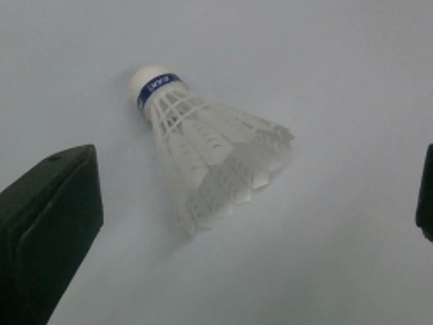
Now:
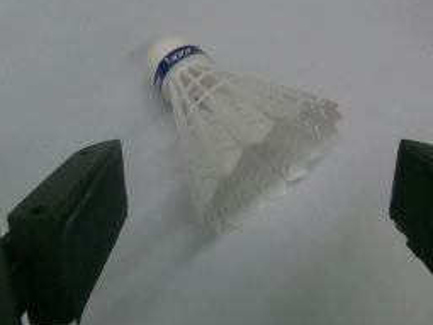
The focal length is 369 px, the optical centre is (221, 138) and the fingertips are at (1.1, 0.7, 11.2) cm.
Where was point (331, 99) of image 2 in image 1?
[284, 124]
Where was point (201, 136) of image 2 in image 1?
[175, 155]
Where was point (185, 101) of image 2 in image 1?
[163, 123]
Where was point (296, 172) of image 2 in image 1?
[259, 181]
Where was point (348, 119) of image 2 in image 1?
[300, 139]
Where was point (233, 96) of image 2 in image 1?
[202, 122]
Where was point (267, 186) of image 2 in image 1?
[235, 193]
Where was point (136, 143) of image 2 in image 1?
[120, 156]
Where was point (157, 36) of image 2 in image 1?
[139, 63]
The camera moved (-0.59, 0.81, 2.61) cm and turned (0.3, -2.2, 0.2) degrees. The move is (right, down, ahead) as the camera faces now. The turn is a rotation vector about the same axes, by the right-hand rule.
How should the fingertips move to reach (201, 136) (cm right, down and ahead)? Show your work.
Match in image 1: (175, 155)
Lens distortion: small
Without the rotation = (175, 155) rotated by (-0.3, 2.2, -0.2) degrees = (189, 157)
Disparity in y = 157 - 136 = 21 px
Pixels from centre = 157 - 138 = 19 px
Depth = (focal length × move down - pixels from centre × move ahead) / disparity = (369 × 0.81 - 19 × 2.61) / 21 = (298.89 - 49.59) / 21 = 249.3 / 21 = 11.9 cm
Right of the camera = (x - centre x) × depth / focal length = (201 - 221) × 11.9 / 369 = -0.6 cm
Down from the camera = (y - centre y) × depth / focal length = (136 - 138) × 11.9 / 369 = -0.1 cm
From the fingertips = (right, down, depth) - fingertips = (-0.6, -0.1, 11.9) - (1.1, 0.7, 11.2) = (-1.7, -0.8, 0.7) cm
Between the fingers? maybe
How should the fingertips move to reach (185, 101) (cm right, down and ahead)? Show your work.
Match in image 1: (163, 123)
Lens distortion: small
Without the rotation = (163, 123) rotated by (-0.3, 2.2, -0.2) degrees = (177, 125)
Disparity in y = 125 - 101 = 24 px
Pixels from centre = 125 - 138 = -13 px
Depth = (focal length × move down - pixels from centre × move ahead) / disparity = (369 × 0.81 - (-13) × 2.61) / 24 = (298.89 - (-33.93)) / 24 = 332.82 / 24 = 13.9 cm
Right of the camera = (x - centre x) × depth / focal length = (185 - 221) × 13.9 / 369 = -1.4 cm
Down from the camera = (y - centre y) × depth / focal length = (101 - 138) × 13.9 / 369 = -1.4 cm
From the fingertips = (right, down, depth) - fingertips = (-1.4, -1.4, 13.9) - (1.1, 0.7, 11.2) = (-2.5, -2.1, 2.7) cm
Between the fingers? no
